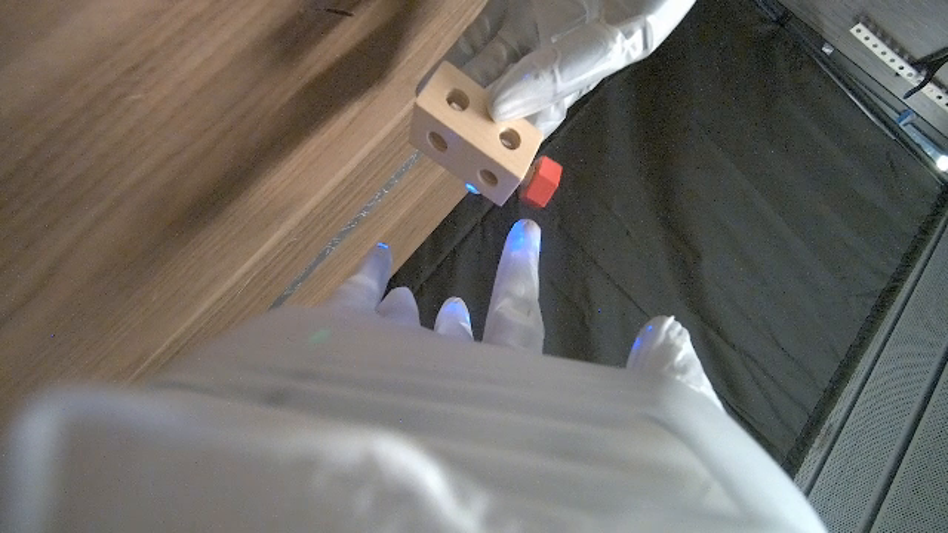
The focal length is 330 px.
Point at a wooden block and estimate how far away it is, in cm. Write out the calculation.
Position in the image: (482, 148)
Endpoints: (419, 95), (526, 173)
Apparent size = √((526 − 419)² + (173 − 95)²) = 132 px
Real size ≈ 6.3 cm
Distance = focal length × real size ÷ apparent size = 330 × 6.3 ÷ 132 = 15.8 cm
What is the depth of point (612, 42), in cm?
14.5
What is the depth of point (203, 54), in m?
0.159
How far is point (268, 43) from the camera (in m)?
0.180
